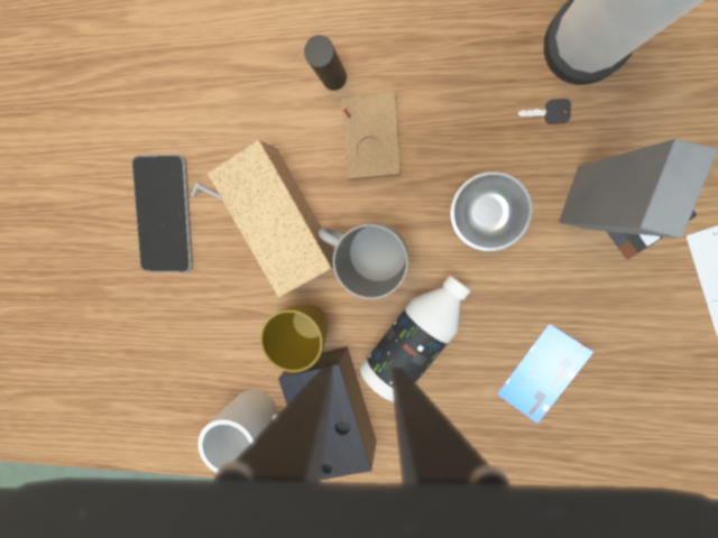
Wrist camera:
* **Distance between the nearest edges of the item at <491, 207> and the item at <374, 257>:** 0.06 m
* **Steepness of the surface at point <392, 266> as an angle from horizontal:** 1°
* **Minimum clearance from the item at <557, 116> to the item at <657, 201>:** 0.05 m
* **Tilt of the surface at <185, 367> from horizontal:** 0°
